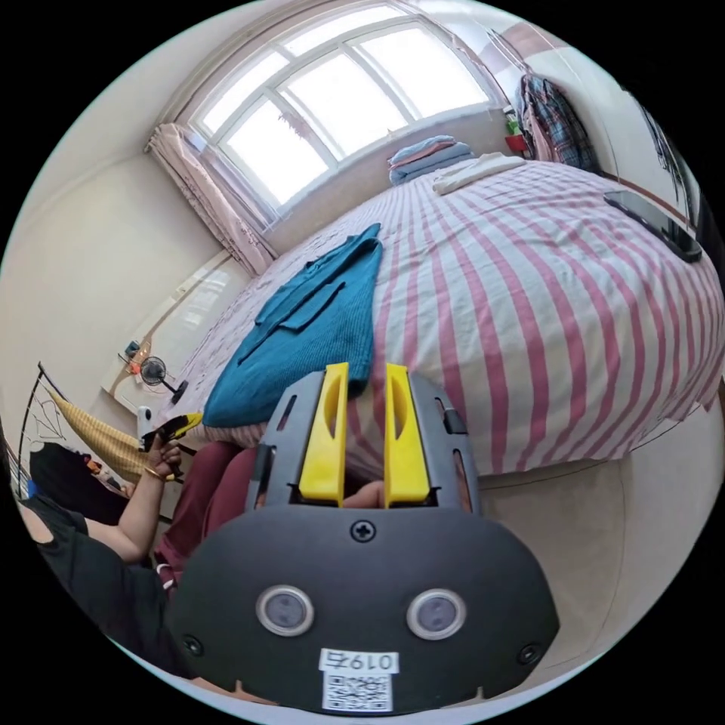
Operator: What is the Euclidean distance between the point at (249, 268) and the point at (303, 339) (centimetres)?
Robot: around 334.7 centimetres
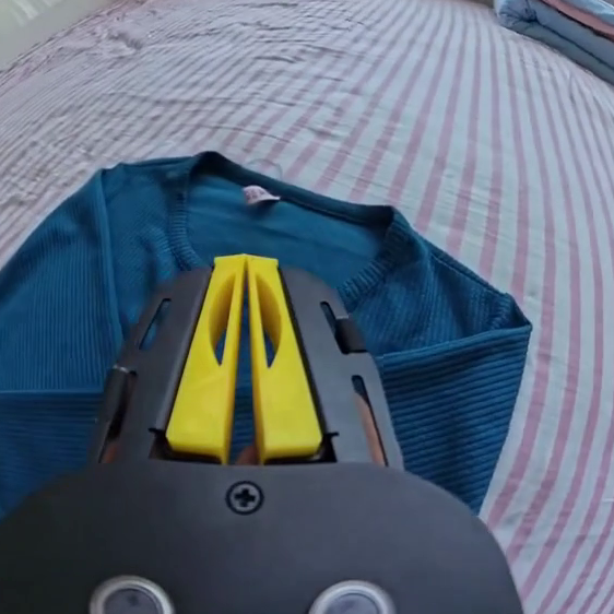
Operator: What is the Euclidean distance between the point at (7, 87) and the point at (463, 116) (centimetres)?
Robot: around 195.8 centimetres
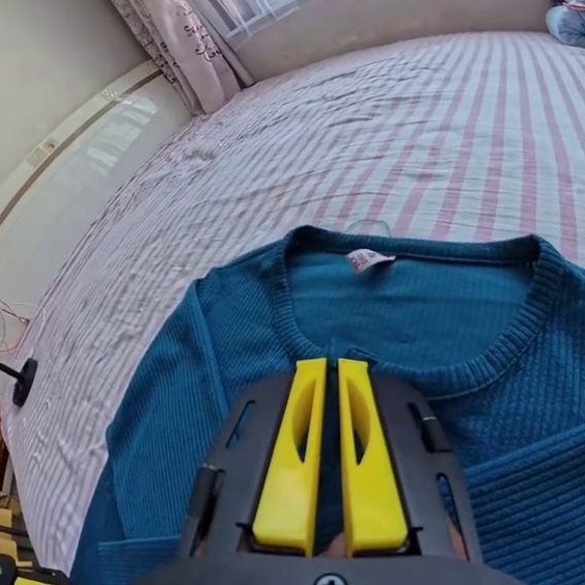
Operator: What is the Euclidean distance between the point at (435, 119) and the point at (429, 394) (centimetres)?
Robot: around 55.8 centimetres
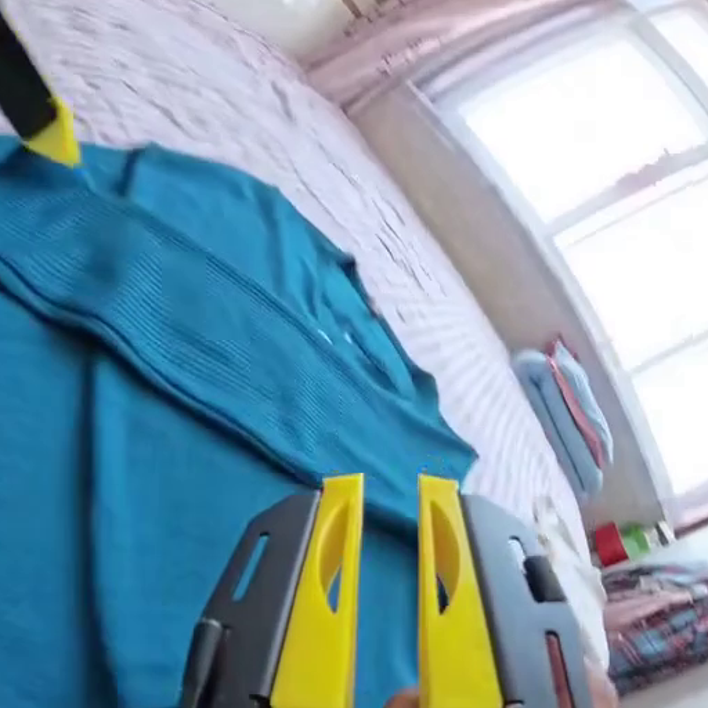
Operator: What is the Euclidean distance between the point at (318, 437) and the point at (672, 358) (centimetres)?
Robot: around 303.7 centimetres
